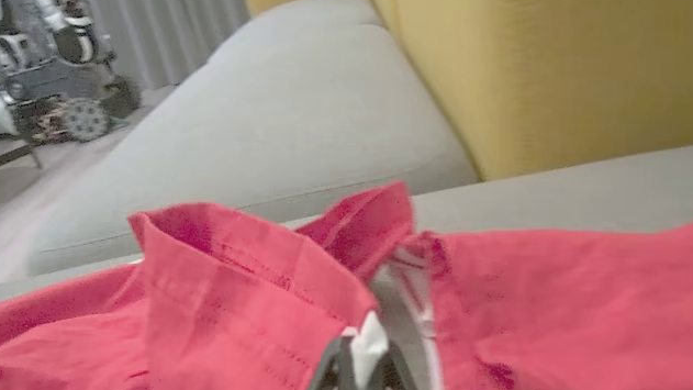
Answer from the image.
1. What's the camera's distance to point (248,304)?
20.2 centimetres
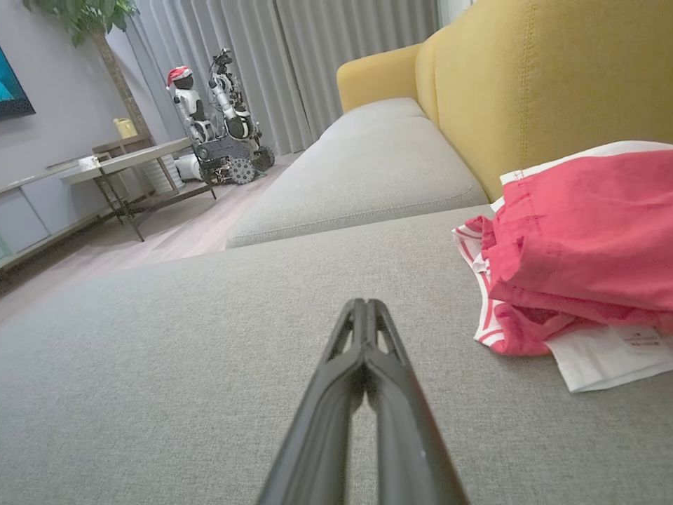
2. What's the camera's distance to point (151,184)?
340.3 centimetres
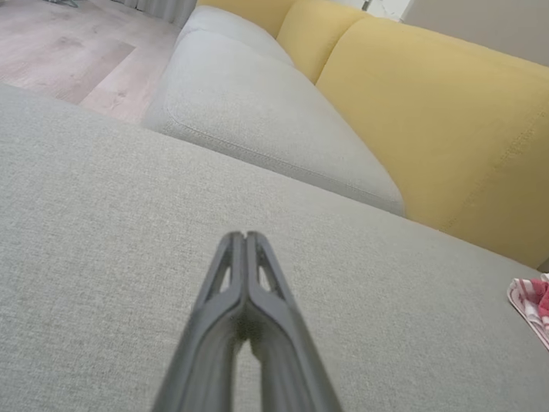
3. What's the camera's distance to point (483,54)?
90.5 centimetres
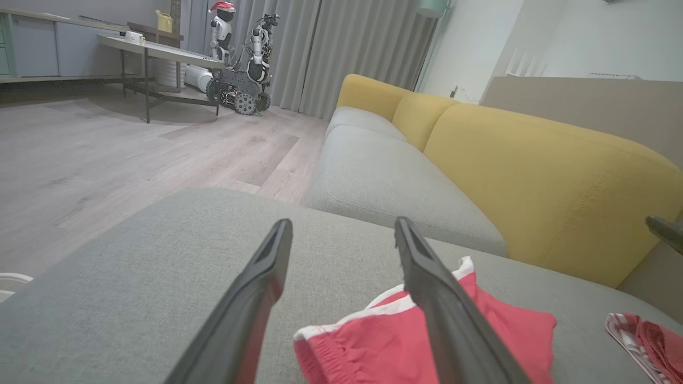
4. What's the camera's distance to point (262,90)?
283.4 centimetres
